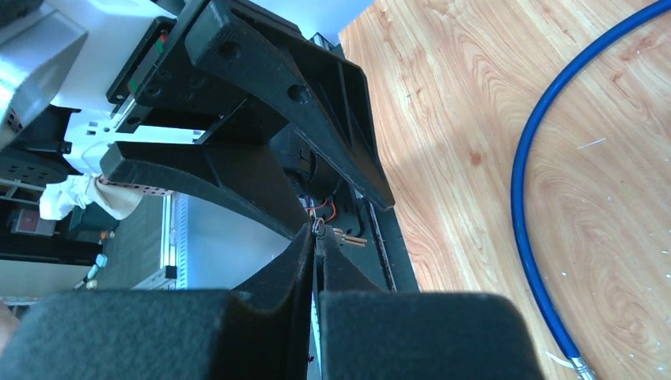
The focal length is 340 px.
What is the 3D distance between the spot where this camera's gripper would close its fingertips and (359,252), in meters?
0.31

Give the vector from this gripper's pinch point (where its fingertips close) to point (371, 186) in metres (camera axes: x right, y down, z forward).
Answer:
(0.025, -0.020, 0.021)

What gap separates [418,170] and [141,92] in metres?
0.35

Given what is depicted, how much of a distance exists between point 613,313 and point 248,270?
1.617 ft

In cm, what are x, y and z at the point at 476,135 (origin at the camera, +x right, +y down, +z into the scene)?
(16.6, -6.0, 38.9)

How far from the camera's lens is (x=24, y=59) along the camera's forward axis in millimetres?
95

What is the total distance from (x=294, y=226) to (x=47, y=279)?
4697mm

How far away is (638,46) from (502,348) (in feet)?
1.35

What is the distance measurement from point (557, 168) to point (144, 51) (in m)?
0.35

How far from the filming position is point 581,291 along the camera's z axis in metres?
0.29

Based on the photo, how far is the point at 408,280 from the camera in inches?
15.89

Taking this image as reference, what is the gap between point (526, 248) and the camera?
319 mm

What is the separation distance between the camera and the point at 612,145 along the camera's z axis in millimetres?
303

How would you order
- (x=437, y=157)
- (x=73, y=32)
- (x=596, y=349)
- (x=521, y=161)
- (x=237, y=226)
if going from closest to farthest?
(x=73, y=32)
(x=596, y=349)
(x=521, y=161)
(x=437, y=157)
(x=237, y=226)

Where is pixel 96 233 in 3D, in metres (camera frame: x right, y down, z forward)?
(-2.609, 0.500, 3.728)

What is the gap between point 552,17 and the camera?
368mm

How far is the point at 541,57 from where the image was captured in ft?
1.19

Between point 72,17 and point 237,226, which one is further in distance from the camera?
point 237,226

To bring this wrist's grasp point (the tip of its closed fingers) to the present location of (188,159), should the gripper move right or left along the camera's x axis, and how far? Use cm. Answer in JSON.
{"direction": "left", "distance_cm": 6.6}

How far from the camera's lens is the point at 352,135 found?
0.565ft

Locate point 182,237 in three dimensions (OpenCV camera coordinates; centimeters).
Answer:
(-34.5, 11.3, 78.1)

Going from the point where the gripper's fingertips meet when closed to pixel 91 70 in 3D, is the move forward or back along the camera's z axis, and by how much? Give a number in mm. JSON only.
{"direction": "back", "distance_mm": 20}

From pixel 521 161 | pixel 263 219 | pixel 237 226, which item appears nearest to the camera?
pixel 263 219

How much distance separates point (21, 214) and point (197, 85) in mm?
5716

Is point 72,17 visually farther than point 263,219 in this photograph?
No

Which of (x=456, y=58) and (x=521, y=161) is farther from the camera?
(x=456, y=58)

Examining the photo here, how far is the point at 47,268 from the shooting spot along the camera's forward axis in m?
3.59
